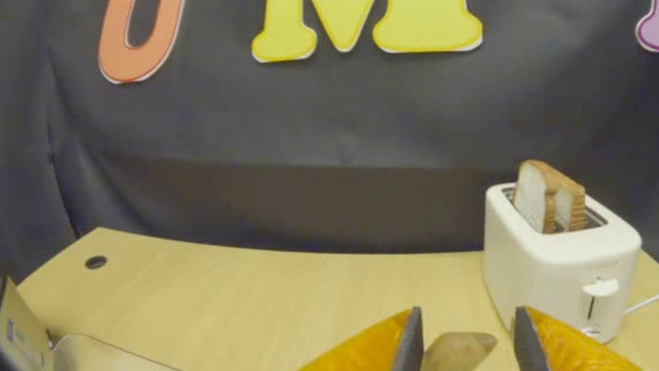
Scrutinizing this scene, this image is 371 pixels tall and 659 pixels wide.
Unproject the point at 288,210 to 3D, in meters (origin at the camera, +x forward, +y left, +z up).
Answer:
(0.627, 0.069, -0.046)

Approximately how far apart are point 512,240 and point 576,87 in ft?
0.827

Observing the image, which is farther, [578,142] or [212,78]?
[212,78]

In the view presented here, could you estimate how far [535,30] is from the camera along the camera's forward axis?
1.264 ft

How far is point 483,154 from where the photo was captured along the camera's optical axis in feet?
1.558

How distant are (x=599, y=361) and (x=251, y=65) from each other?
1.946ft

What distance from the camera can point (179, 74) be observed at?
62.1 centimetres

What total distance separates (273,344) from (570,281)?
33.7 cm

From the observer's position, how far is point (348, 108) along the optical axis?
525mm

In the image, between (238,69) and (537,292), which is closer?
(537,292)

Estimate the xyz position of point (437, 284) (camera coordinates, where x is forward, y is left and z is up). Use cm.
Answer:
(50.1, -14.4, -15.8)

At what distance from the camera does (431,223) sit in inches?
21.82

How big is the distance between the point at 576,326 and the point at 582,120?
0.999ft

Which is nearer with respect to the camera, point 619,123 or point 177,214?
point 619,123

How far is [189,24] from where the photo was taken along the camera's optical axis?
23.36 inches

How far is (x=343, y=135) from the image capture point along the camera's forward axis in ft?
1.770

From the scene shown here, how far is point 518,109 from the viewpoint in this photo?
0.433 meters
